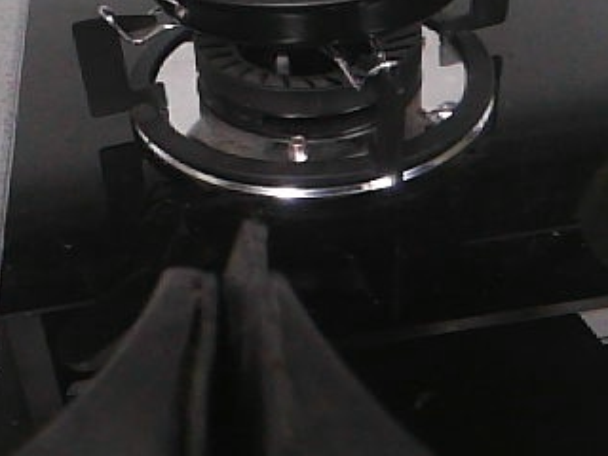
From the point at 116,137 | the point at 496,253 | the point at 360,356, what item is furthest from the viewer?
the point at 116,137

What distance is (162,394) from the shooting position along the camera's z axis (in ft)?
0.286

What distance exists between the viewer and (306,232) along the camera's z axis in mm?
388

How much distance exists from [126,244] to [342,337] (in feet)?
0.337

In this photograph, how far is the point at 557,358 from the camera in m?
0.335

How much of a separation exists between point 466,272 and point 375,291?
0.036 m

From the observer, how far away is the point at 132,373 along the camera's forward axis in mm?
90

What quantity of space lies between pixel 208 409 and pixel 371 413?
0.060 feet

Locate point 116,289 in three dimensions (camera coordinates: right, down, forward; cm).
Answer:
(-7.4, 2.4, 36.7)

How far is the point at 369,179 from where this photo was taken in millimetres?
403

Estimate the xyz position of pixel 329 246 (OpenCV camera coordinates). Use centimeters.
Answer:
(1.0, 0.7, 38.0)

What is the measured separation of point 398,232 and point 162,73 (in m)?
0.157

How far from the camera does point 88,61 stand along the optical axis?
0.411 meters

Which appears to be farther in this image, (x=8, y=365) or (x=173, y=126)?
(x=173, y=126)

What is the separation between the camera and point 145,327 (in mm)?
100

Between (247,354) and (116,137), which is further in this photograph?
(116,137)

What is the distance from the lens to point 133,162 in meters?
0.430

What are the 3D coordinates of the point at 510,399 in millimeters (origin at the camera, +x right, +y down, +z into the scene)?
(67, 56, 322)

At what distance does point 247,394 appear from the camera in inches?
3.91

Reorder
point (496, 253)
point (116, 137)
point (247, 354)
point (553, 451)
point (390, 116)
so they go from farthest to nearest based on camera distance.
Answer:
point (116, 137)
point (390, 116)
point (496, 253)
point (553, 451)
point (247, 354)

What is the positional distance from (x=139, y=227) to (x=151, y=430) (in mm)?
320

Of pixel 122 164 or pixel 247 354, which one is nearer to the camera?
pixel 247 354

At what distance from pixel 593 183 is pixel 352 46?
118mm
